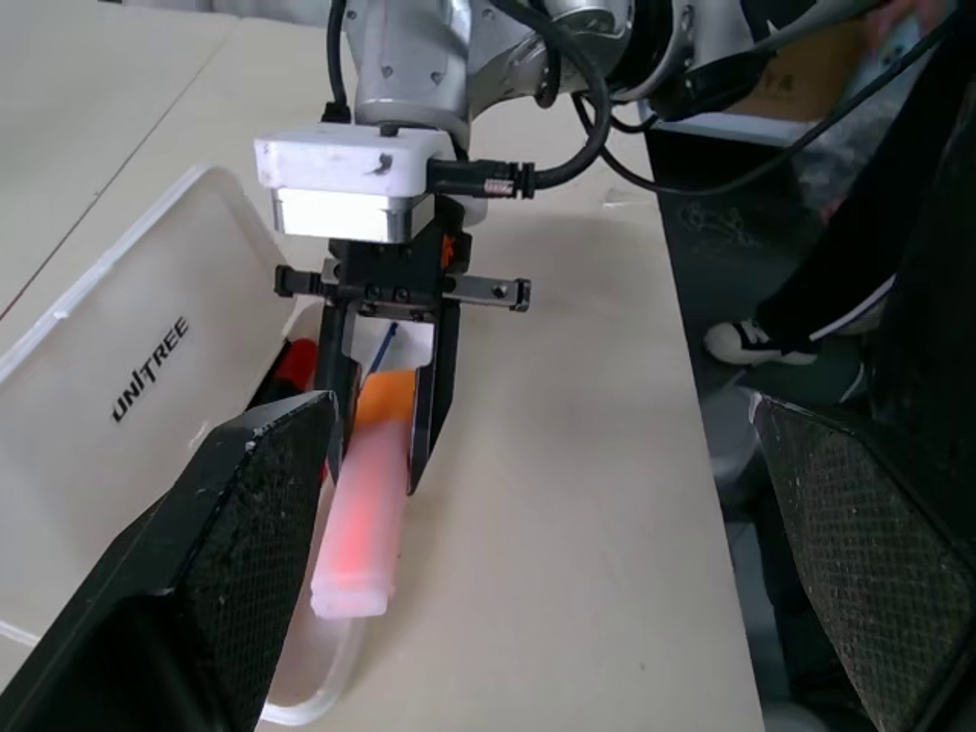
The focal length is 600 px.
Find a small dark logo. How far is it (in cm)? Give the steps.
Position in the image: (144, 374)
Edges: (112, 411), (187, 326)
Apparent span = √((187 − 112)² + (411 − 326)²) = 113 px
Actual span ≈ 4.8 cm
Distance from the camera = focal length × actual span / apparent span = 600 × 4.8 / 113 = 25.5 cm
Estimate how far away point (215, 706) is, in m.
0.06
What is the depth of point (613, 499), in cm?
28.9
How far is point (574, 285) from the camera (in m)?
0.38
